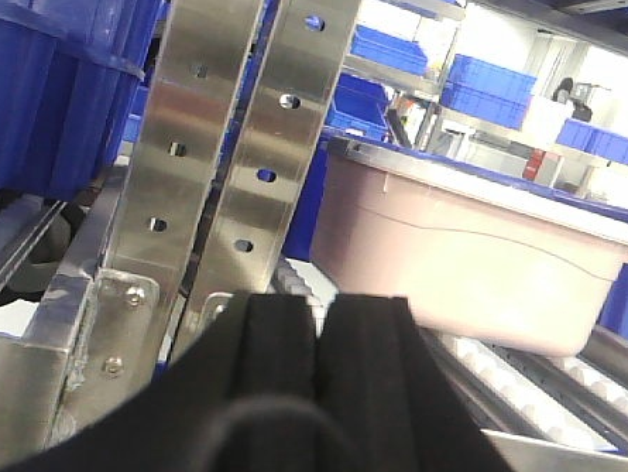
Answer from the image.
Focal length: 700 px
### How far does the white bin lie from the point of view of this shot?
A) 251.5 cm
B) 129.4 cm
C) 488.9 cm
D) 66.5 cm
D

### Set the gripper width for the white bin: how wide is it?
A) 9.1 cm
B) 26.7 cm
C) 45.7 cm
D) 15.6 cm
D

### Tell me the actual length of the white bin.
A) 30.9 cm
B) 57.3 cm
A

